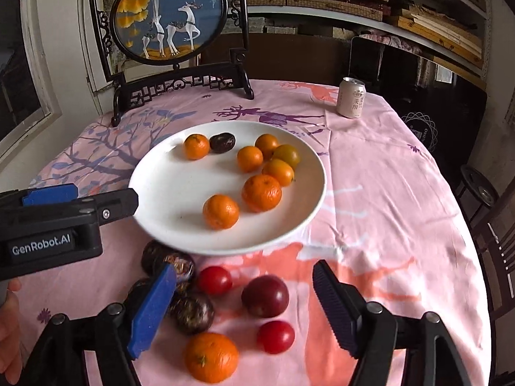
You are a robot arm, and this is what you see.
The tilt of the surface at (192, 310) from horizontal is 9°.
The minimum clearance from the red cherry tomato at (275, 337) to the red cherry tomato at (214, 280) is 2 inches.
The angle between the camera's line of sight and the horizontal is 45°.
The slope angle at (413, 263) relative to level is 0°.
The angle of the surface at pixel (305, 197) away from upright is 55°.
